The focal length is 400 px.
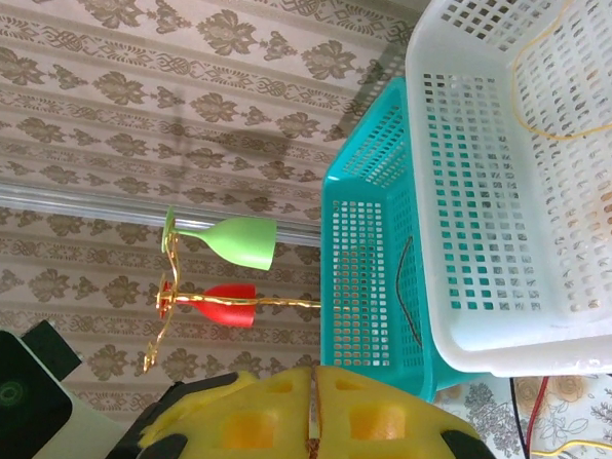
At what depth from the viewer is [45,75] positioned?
558 millimetres

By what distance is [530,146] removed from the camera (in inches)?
14.90

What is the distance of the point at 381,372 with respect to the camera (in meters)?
0.55

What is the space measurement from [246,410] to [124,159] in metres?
0.76

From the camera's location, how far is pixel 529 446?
13.50 inches

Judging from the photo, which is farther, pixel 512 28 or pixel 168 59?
pixel 168 59

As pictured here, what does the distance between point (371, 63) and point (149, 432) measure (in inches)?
20.10

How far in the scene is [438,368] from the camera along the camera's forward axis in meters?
0.33

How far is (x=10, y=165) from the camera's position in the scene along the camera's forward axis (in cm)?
75.9

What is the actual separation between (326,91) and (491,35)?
24.4cm

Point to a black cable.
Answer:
(399, 284)

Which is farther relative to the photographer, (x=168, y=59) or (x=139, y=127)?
(x=139, y=127)

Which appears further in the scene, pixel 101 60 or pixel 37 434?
pixel 101 60

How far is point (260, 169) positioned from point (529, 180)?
50.6 centimetres

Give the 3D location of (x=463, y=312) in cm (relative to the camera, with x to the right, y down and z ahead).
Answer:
(12.8, 6.8, 32.3)

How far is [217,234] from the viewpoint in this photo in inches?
24.44

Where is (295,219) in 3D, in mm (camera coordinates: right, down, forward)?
(-26, -24, 969)

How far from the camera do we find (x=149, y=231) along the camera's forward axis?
894mm
